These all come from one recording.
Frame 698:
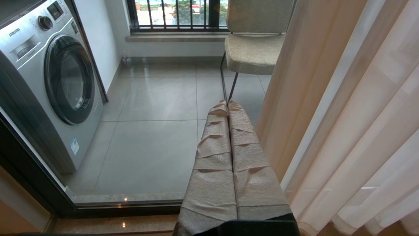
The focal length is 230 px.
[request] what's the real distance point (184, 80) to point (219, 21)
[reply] 0.61 meters
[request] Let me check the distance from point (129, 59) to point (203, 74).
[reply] 0.70 meters
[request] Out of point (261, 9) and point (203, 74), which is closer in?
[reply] point (261, 9)
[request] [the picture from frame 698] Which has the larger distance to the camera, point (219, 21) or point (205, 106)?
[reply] point (219, 21)
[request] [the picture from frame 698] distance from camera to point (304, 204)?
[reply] 0.83 meters
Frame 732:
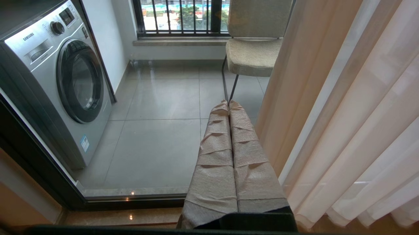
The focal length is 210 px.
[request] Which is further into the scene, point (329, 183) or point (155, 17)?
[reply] point (155, 17)
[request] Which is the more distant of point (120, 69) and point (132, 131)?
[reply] point (120, 69)
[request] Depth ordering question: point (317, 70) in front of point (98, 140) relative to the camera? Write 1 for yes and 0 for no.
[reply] 1
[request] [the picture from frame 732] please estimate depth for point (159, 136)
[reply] 1.48 meters
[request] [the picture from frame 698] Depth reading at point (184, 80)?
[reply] 1.91 meters
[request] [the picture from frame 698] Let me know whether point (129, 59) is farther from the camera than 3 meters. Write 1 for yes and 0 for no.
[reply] 0
